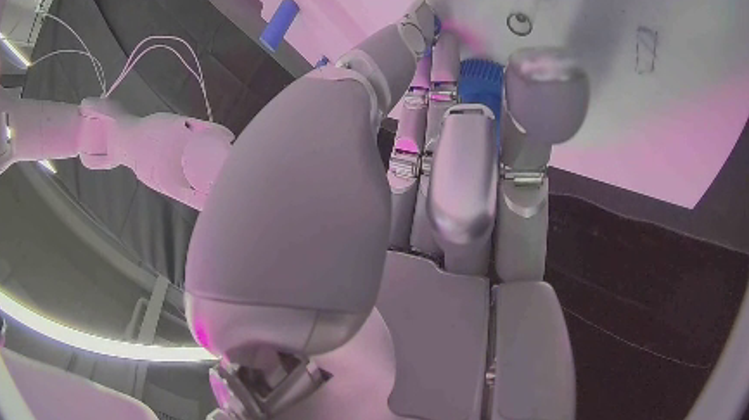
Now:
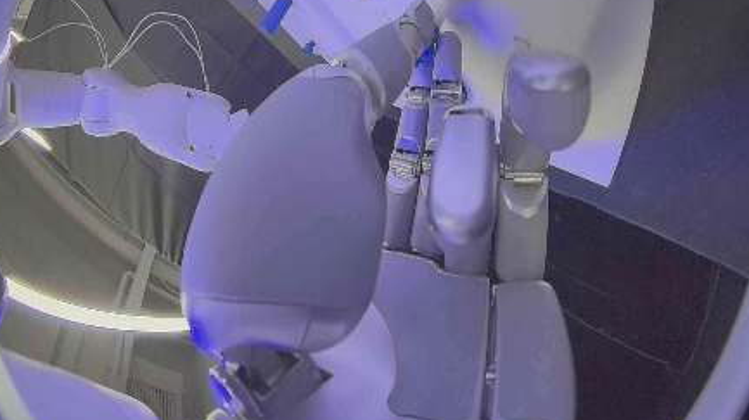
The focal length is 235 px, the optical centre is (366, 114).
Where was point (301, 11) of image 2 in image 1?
[311, 18]
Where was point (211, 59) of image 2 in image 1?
[220, 85]
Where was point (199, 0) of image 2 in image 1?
[206, 25]
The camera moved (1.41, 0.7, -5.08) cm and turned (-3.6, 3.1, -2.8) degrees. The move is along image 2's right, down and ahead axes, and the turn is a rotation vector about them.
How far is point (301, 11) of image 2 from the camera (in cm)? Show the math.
Match in image 1: (311, 18)
Lens distortion: too large to triangulate
Depth by eye ≈ 23.2 cm
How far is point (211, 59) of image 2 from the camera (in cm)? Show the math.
Match in image 1: (220, 85)
Lens distortion: too large to triangulate
Depth by eye ≈ 102.0 cm
